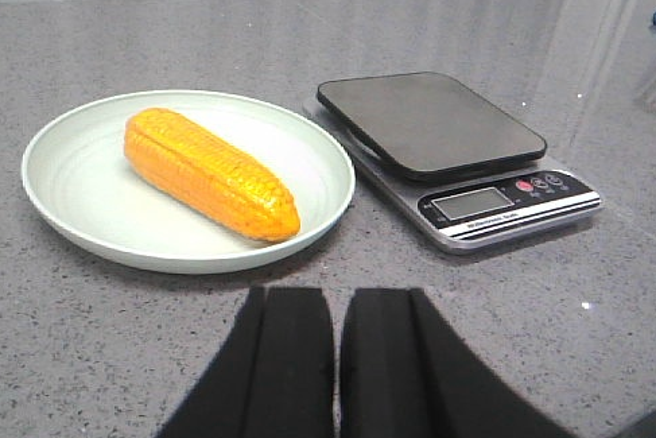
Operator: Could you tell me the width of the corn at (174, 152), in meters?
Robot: roughly 0.043 meters
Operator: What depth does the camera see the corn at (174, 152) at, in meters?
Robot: I'd estimate 0.388 meters.
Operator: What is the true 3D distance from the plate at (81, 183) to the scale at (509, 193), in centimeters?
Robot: Around 27.4 centimeters.
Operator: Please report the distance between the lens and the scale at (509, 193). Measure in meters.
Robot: 0.442 meters.
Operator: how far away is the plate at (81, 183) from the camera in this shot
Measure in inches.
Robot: Around 15.9 inches.
